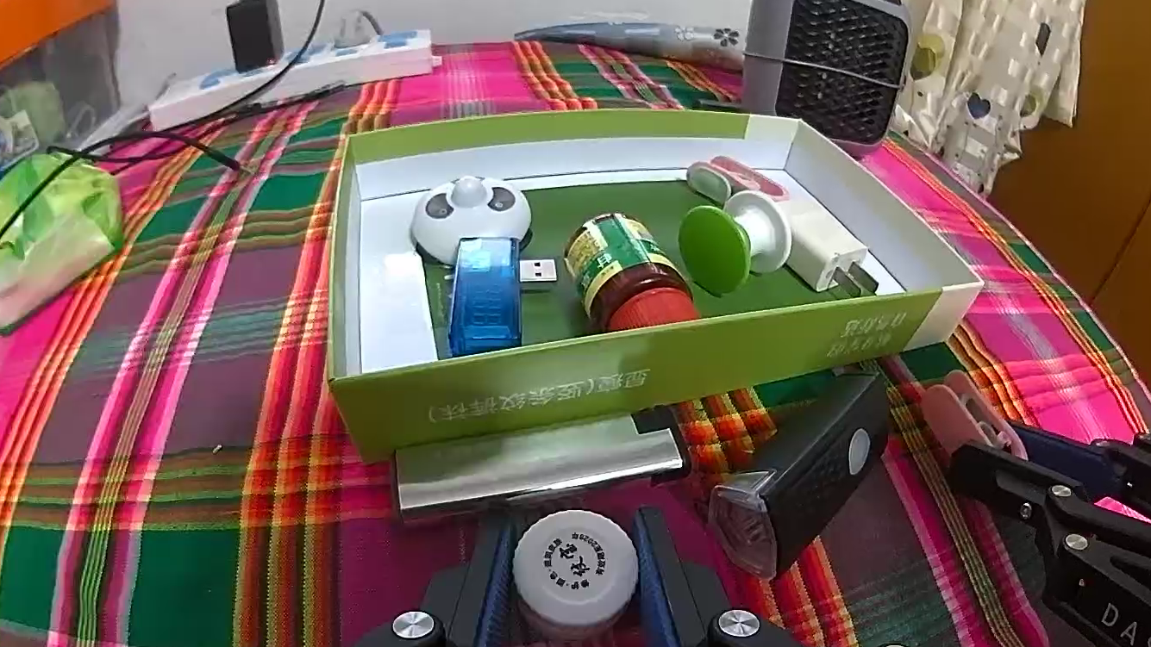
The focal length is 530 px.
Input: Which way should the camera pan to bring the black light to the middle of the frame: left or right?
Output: right
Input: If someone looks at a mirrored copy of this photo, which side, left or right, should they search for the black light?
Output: left
